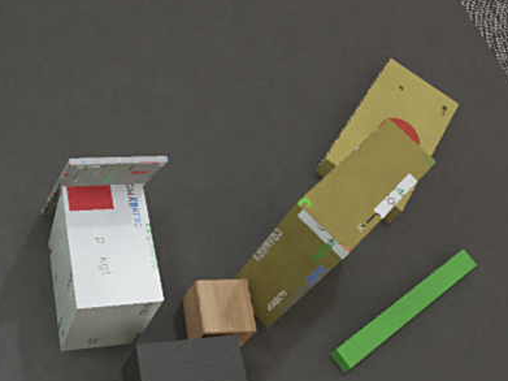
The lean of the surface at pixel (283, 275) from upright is 0°.
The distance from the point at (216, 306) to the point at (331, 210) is 12.0cm.
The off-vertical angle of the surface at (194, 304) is 2°.
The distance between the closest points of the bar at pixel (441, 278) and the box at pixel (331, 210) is 5.0cm.
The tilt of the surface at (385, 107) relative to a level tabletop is 0°.
